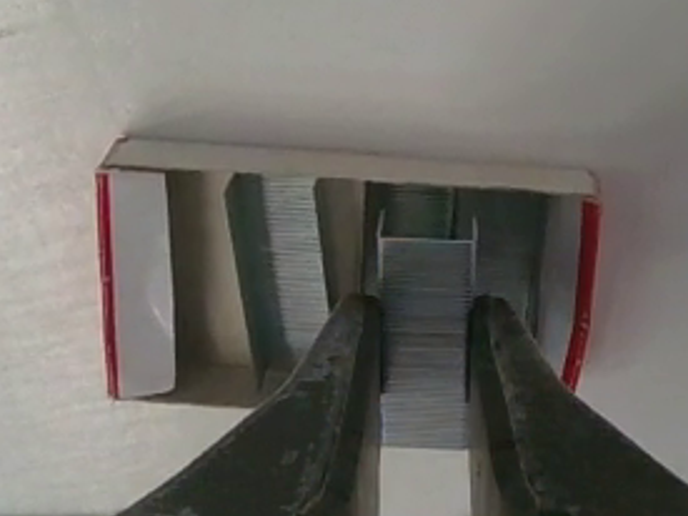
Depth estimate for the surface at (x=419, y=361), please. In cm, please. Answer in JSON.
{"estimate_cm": 15.0}
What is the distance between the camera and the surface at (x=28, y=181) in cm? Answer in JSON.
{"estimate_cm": 15.8}
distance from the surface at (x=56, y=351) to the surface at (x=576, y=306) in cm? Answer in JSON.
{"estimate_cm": 8.0}
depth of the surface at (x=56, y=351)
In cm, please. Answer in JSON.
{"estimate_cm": 17.2}
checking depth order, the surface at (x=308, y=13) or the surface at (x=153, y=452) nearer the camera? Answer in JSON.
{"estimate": "surface at (x=308, y=13)"}
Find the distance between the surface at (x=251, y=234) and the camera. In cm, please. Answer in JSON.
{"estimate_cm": 15.5}
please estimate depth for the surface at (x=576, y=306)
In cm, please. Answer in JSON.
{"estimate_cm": 15.4}
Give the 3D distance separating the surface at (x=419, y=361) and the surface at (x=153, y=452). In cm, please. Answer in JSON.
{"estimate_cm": 5.4}
